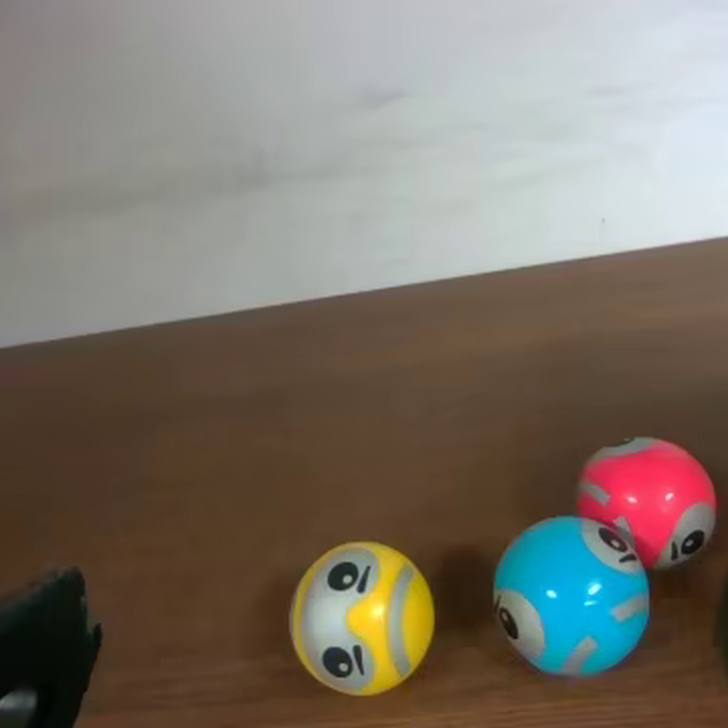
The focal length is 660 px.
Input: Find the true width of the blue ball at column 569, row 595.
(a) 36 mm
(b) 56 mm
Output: b
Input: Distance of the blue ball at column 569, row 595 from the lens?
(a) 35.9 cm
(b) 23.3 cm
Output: b
